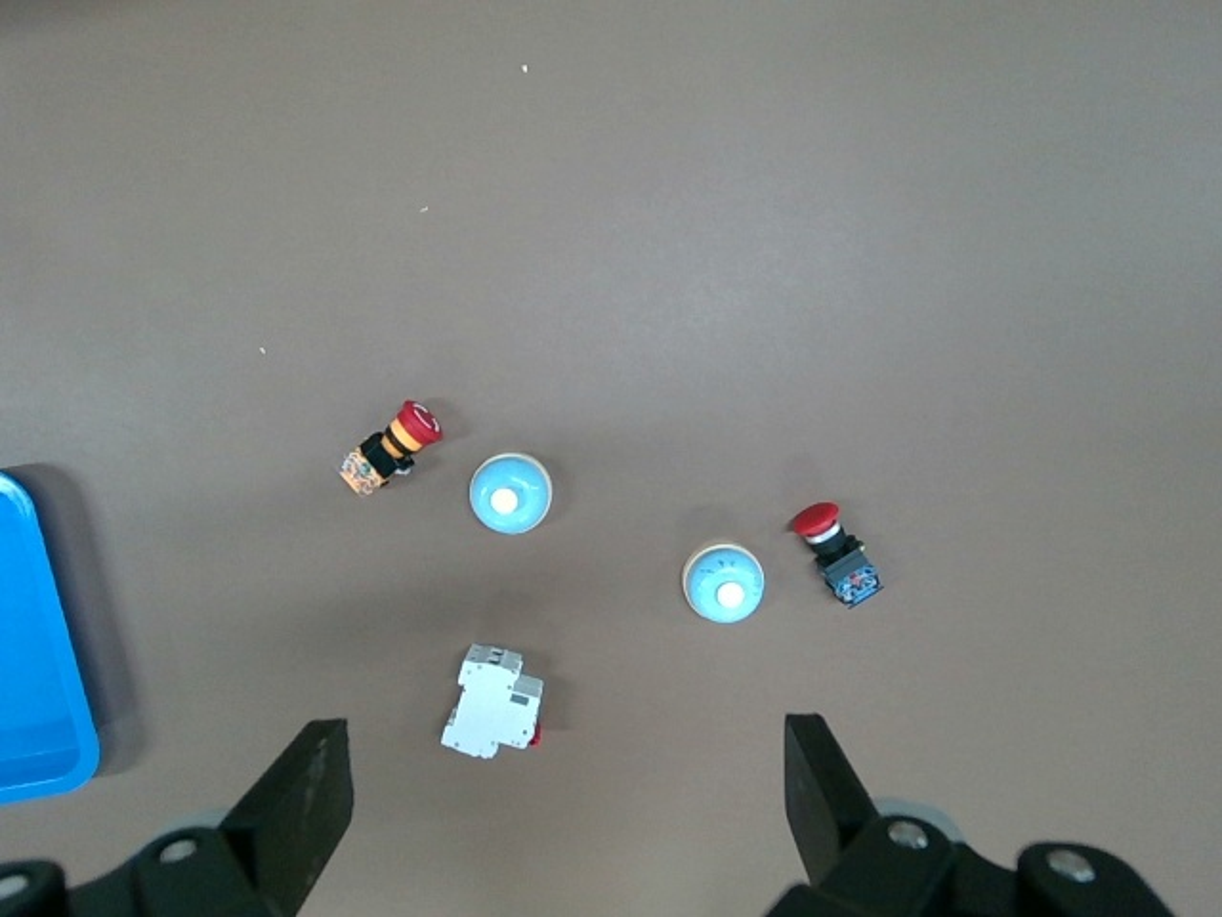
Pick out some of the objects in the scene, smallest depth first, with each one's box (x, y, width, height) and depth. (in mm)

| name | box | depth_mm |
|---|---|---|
| blue round cap | [470, 453, 82, 82] | 548 |
| small toy figure | [338, 399, 105, 96] | 556 |
| blue round cap | [682, 544, 84, 79] | 562 |
| small toy figure | [792, 502, 90, 106] | 569 |
| small toy figure | [441, 644, 103, 114] | 576 |
| blue plastic tray | [0, 474, 99, 330] | 609 |

